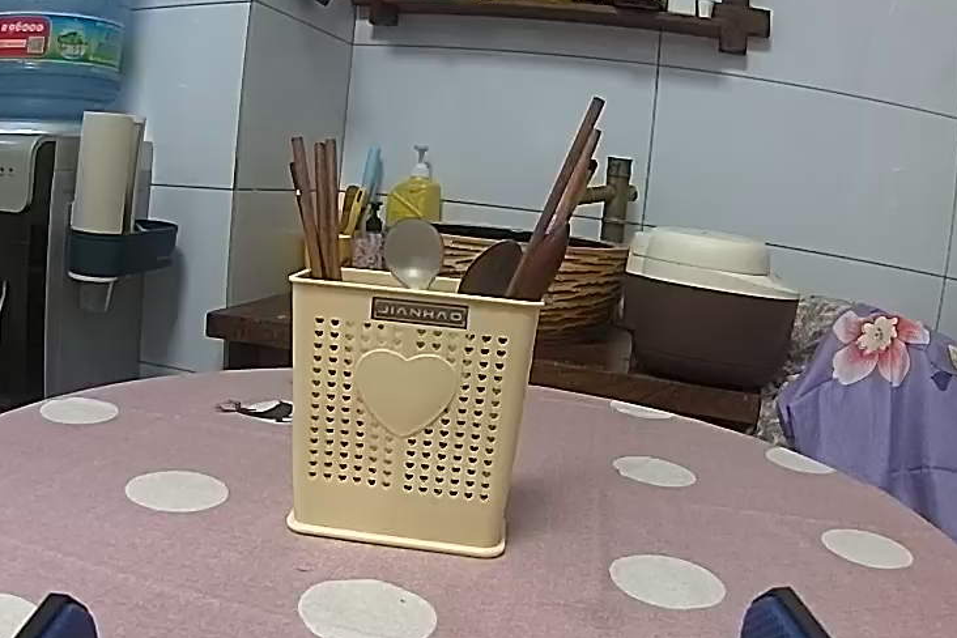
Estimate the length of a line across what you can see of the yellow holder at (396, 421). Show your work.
Real span ~ 13.3 cm
Opposite edges: (293, 396), (520, 425)
Apparent span = sqrt((520 - 293)**2 + (425 - 396)**2) = 229 px
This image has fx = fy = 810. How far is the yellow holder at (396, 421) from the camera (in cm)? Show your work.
Distance from the camera = focal length * real span / apparent span = 810 * 13.3 / 229 = 47.0 cm
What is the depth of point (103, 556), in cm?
42.5
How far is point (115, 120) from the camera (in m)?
1.00
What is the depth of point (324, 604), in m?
0.40
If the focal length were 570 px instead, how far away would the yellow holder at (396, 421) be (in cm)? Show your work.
Distance from the camera = focal length * real span / apparent span = 570 * 13.3 / 229 = 33.1 cm
